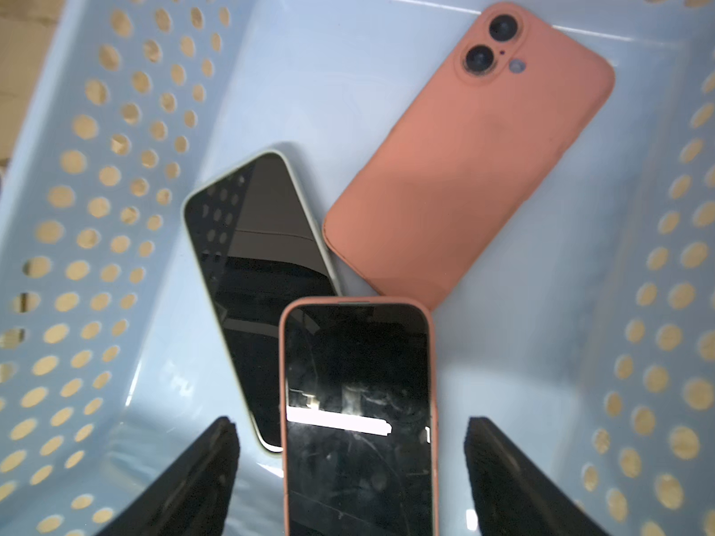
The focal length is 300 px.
Query: Do you know how wide the pink phone at column 465, row 172 is (centimeters)?
Result: 7.5 centimetres
Query: whats closer to the camera the pale-rimmed phone at column 252, row 269 or the pink-rimmed phone at column 356, row 408
Result: the pink-rimmed phone
